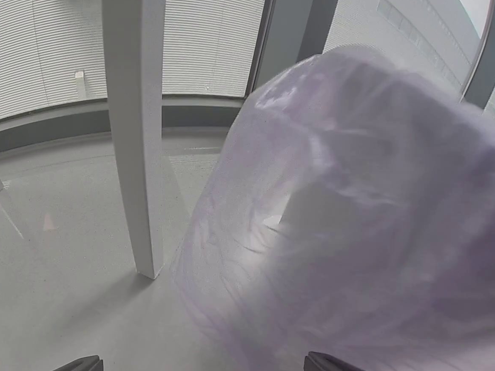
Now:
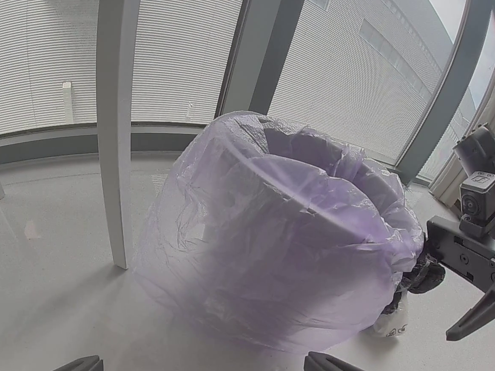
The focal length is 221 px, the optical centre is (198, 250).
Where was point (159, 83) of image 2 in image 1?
[178, 51]
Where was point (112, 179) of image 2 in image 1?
[130, 148]
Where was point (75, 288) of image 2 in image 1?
[87, 303]
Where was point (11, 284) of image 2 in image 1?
[7, 299]
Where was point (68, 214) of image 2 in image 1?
[76, 206]
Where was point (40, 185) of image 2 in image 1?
[43, 174]
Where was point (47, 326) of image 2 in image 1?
[53, 356]
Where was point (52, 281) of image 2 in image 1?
[57, 295]
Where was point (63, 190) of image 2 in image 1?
[70, 177]
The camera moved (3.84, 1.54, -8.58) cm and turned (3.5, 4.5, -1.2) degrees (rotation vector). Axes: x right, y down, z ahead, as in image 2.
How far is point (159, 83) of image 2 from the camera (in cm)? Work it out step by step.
Match in image 1: (178, 51)
Lens distortion: too large to triangulate
Estimated depth ≈ 53.0 cm
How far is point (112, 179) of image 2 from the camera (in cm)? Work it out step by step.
Match in image 1: (130, 148)
Lens distortion: too large to triangulate
Estimated depth ≈ 22.5 cm
